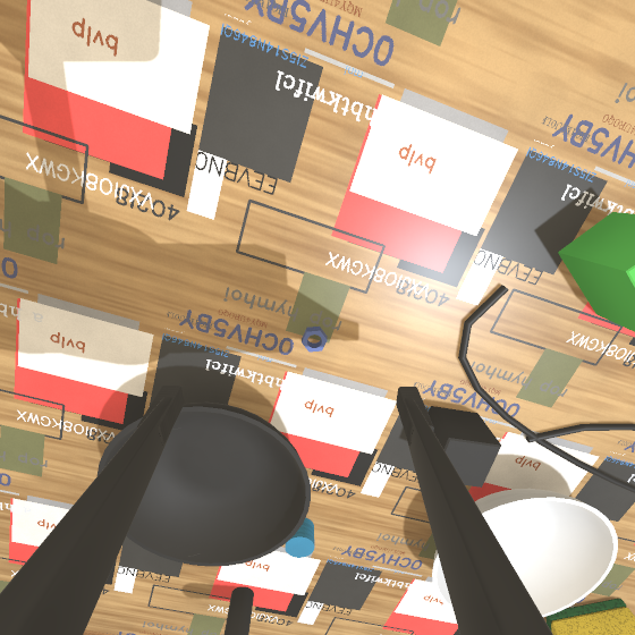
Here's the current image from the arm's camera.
**How much distance separates the camera from the cap at (302,541)?
a) 6.1 inches b) 9.6 inches**
b) 9.6 inches

**Distance of the cube at (465,442) from the lens?
a) 3.7 inches b) 7.8 inches c) 1.7 inches d) 16.5 inches**
b) 7.8 inches

**Is the camera more than 6.4 inches away from the point at (5,492)?
a) Yes b) No**
a) Yes

**Tell me how far it is between the cap at (302,541) and the cube at (465,442).
a) 1.4 inches b) 5.3 inches c) 10.4 inches d) 2.7 inches**
b) 5.3 inches

**Estimate depth: the bowl at (219,489).
a) 13.6 inches b) 19.4 inches c) 9.5 inches d) 6.7 inches**
c) 9.5 inches

**Check which of the point at (212,587) and the nut at (311,345) is farther from the camera.
a) the point at (212,587) b) the nut at (311,345)**
a) the point at (212,587)

**Which of the point at (583,380) and the point at (149,50) is at the greater distance from the camera?
a) the point at (583,380) b) the point at (149,50)**
a) the point at (583,380)

